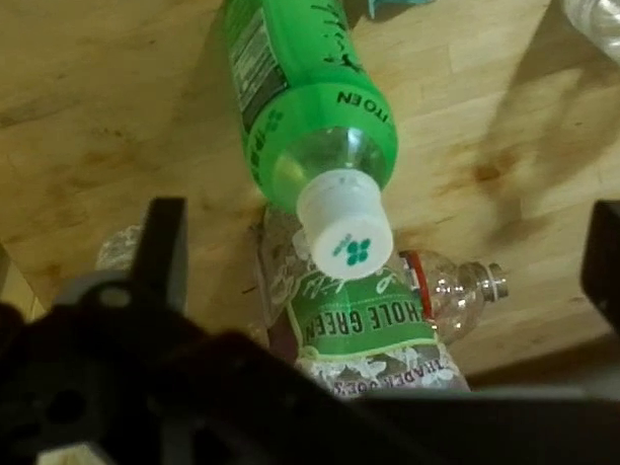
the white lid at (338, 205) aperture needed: 2.9 cm.
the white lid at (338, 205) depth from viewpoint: 26.3 cm.
